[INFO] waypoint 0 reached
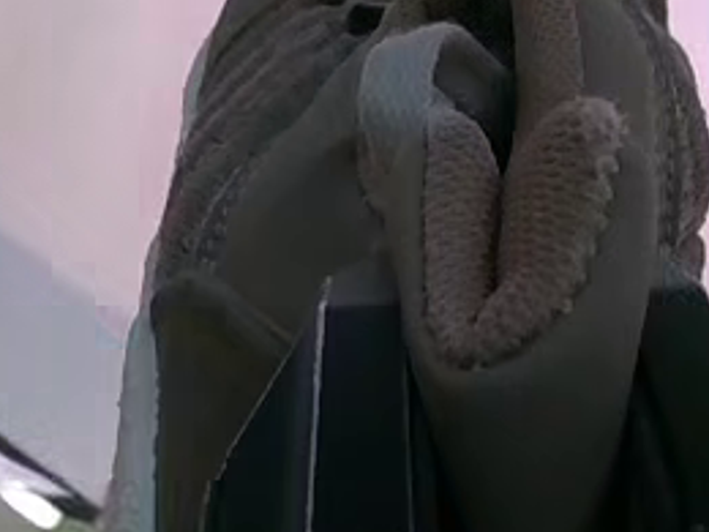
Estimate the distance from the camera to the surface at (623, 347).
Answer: 6.8 centimetres
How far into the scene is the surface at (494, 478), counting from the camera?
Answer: 6.8 centimetres
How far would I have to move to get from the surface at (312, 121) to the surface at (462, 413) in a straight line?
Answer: 5.9 centimetres
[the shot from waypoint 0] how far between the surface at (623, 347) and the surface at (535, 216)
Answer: 1.1 centimetres
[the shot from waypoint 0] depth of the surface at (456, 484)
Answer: 6.9 centimetres
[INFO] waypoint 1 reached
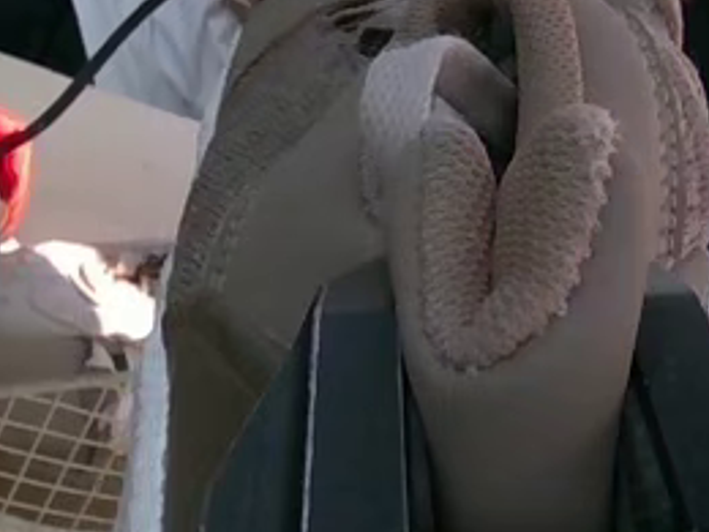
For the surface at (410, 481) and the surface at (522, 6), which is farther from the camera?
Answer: the surface at (522, 6)
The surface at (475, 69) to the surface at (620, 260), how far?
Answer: 2.6 centimetres
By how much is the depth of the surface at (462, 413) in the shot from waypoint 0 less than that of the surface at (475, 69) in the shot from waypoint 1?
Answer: 2.2 centimetres
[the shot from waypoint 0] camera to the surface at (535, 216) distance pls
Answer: 7.2 centimetres
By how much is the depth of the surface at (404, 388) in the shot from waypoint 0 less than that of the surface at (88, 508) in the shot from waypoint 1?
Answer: 34.5 centimetres
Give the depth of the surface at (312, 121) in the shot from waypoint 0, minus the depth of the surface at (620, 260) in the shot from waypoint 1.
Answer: 4.8 centimetres
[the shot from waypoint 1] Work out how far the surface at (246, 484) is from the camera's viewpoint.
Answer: 6.4 centimetres
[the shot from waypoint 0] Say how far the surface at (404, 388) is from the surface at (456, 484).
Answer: 0.7 centimetres
